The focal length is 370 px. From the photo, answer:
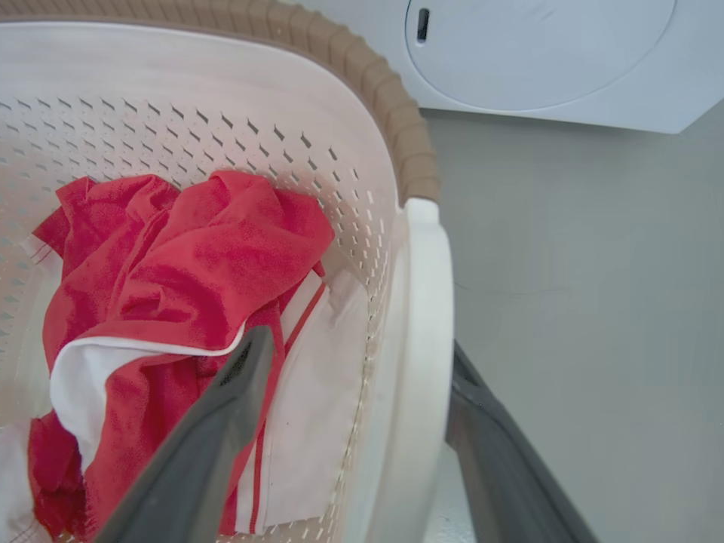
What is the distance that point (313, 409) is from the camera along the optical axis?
0.183m

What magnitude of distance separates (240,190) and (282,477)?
147 mm

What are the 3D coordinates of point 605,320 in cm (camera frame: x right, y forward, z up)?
(15.5, 23.8, -3.2)

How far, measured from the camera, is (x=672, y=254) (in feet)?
0.815

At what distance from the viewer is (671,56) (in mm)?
200

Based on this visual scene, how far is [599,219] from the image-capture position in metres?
0.259

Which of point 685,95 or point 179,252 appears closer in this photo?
point 179,252

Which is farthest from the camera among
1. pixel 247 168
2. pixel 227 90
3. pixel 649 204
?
pixel 649 204

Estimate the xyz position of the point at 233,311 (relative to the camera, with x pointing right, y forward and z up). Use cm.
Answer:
(-5.4, 15.2, -1.7)

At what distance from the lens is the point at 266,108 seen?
0.506ft

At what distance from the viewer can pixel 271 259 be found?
0.165 m

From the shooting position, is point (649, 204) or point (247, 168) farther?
point (649, 204)

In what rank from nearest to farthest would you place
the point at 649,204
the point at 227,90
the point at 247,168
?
the point at 227,90 < the point at 247,168 < the point at 649,204

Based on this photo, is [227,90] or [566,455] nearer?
[227,90]

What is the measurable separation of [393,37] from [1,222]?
0.905 feet

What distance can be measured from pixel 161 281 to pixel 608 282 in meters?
0.263

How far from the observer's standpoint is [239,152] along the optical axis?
0.610 feet

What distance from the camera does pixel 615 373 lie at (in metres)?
0.228

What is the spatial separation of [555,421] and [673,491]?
0.246 ft

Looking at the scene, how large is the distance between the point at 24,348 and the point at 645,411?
413 millimetres

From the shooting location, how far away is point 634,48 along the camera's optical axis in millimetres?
198

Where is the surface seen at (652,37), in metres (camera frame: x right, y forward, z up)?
(0.144, 0.191, 0.116)

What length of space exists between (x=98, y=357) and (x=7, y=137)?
16.5 cm
